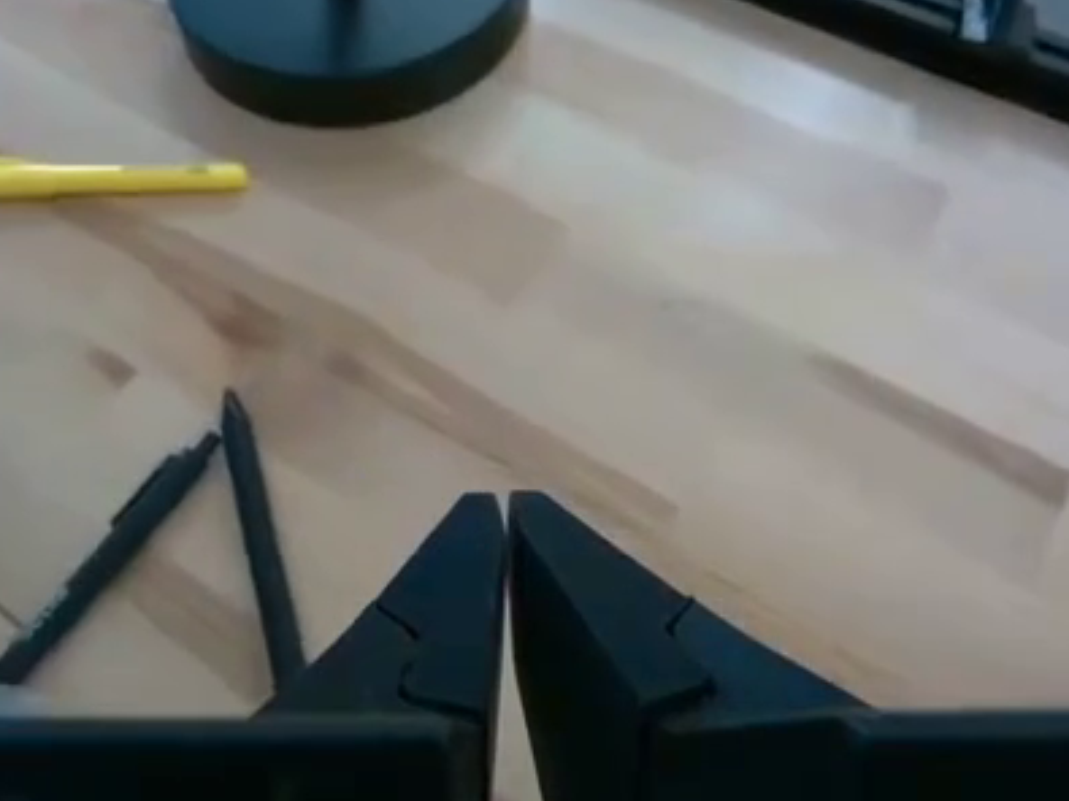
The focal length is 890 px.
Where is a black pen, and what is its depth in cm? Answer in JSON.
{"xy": [179, 472], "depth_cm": 28.3}
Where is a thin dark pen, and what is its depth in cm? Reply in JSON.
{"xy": [282, 634], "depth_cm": 25.7}
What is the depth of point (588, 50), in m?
0.367
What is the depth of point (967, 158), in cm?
33.1
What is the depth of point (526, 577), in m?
0.091
